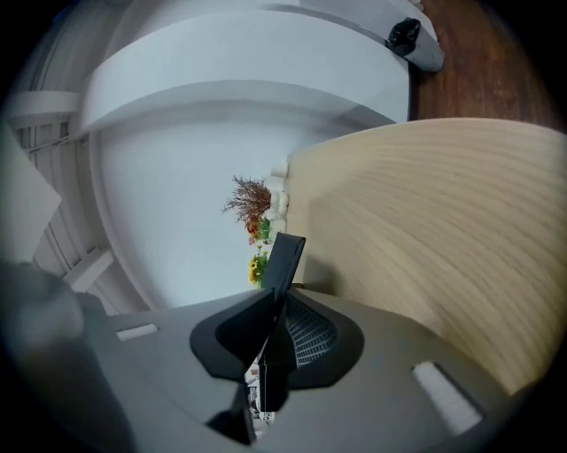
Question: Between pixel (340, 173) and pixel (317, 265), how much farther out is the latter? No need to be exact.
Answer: roughly 50 mm

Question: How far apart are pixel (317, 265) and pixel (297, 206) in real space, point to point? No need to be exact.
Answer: roughly 230 mm

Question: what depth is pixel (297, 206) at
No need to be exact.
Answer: roughly 407 mm

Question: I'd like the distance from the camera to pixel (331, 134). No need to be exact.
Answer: roughly 690 mm

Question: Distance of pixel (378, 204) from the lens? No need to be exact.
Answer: roughly 97 mm

